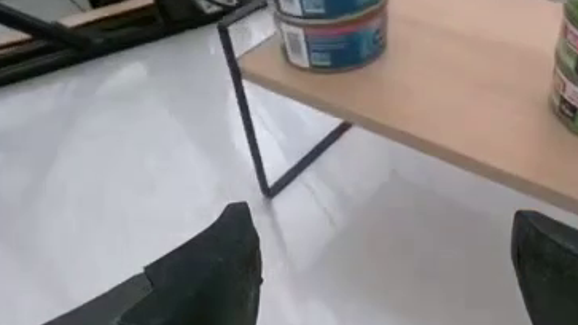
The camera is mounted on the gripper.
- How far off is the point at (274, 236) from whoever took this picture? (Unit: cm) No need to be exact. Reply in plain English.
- The range from the camera to the point at (274, 236) is 46 centimetres.
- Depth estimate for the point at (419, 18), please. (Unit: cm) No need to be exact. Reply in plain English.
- Along the camera's viewing axis, the point at (419, 18) is 41 centimetres out.
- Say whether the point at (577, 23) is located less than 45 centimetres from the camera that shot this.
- yes
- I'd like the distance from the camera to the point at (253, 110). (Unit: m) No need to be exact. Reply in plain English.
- The point at (253, 110) sits 0.61 metres from the camera.
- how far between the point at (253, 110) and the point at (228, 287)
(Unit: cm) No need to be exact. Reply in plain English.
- The 3D distance between the point at (253, 110) and the point at (228, 287) comes to 53 centimetres.
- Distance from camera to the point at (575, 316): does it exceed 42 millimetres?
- yes
